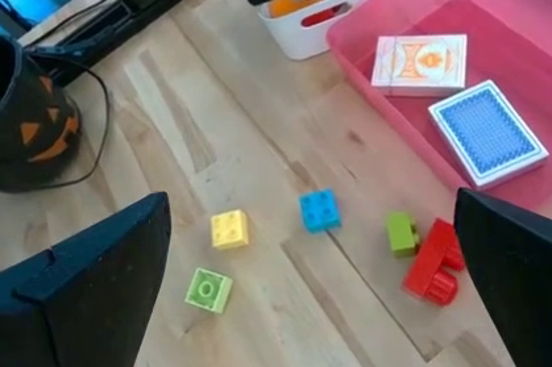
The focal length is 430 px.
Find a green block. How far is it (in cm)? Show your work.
Pixel: (207, 296)
Edges: (203, 308), (215, 272)
Size in pixels = √((215 - 203)² + (308 - 272)²) = 38 px
Real size ≈ 3.4 cm
Distance from the camera = focal length × real size / size in pixels = 430 × 3.4 / 38 = 38.5 cm
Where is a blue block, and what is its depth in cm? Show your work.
Pixel: (320, 216)
Edges: (314, 192), (323, 228)
Size in pixels = √((323 - 314)² + (228 - 192)²) = 37 px
Real size ≈ 3.6 cm
Distance from the camera = focal length × real size / size in pixels = 430 × 3.6 / 37 = 41.8 cm
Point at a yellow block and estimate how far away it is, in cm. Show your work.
Pixel: (229, 232)
Edges: (228, 213), (231, 248)
Size in pixels = √((231 - 228)² + (248 - 213)²) = 35 px
Real size ≈ 3.4 cm
Distance from the camera = focal length × real size / size in pixels = 430 × 3.4 / 35 = 41.8 cm
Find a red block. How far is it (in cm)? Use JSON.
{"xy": [430, 282], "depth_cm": 33.4}
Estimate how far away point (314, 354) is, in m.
0.364
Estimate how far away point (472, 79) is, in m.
0.439
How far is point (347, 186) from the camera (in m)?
0.427
